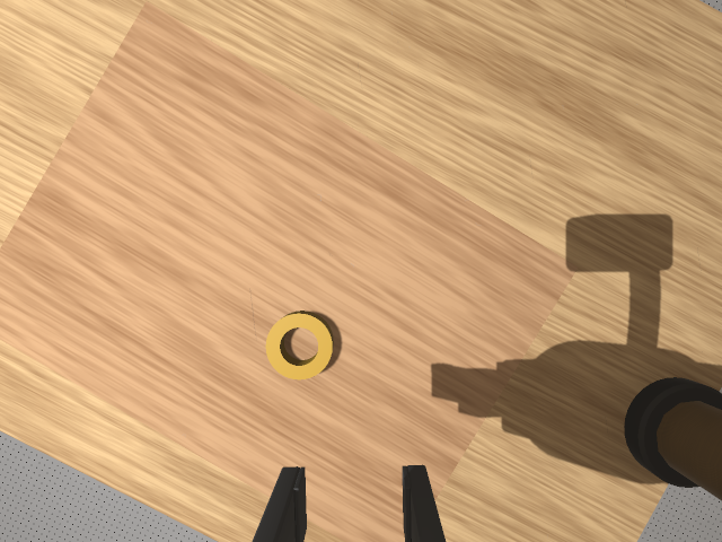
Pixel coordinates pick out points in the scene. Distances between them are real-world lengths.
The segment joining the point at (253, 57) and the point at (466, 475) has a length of 41 cm.
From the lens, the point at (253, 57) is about 34 cm away.
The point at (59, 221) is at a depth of 34 cm.
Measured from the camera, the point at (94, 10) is 33 cm away.
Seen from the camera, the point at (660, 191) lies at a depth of 34 cm.
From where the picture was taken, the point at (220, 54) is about 34 cm away.
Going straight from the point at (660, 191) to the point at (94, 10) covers 52 cm.
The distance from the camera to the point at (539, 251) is 34 cm.
